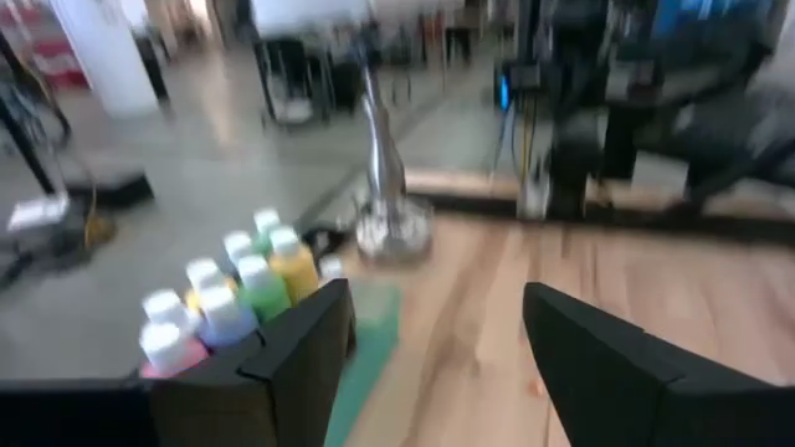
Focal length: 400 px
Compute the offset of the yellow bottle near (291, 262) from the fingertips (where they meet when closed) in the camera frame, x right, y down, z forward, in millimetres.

(-129, 19, 325)

